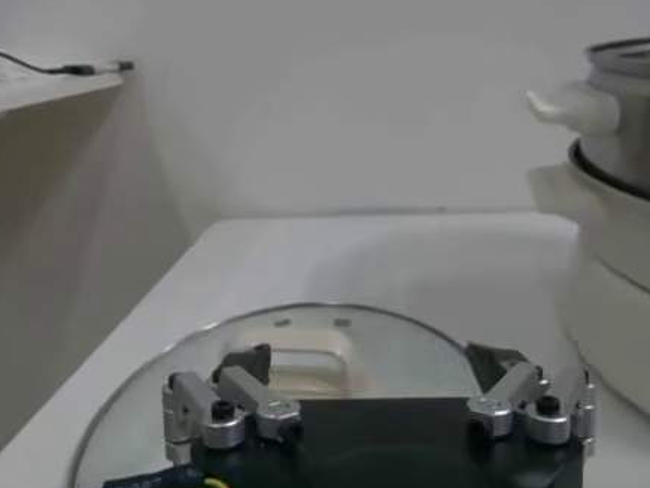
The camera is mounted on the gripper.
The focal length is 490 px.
Q: Is pixel (84, 346) more than 2000 millimetres from where the picture was taken? (Y/N)
A: N
Q: Which is the far one, pixel (529, 352) or pixel (571, 172)? Tell me briefly.
A: Between pixel (571, 172) and pixel (529, 352), the one that lies farther from the camera is pixel (529, 352).
Q: Pick the nearer of pixel (527, 338) and pixel (450, 223). Tell me briefly.
A: Pixel (527, 338) and pixel (450, 223) differ in depth, and the closer of them is pixel (527, 338).
Q: Quick one: depth of pixel (379, 14)? Tell me briefly.
A: Relative to the camera, pixel (379, 14) sits at a depth of 578 millimetres.
Q: Compute the depth of pixel (203, 97) in camera coordinates. Tell me briefly.
A: Looking through the camera, pixel (203, 97) is about 655 millimetres away.
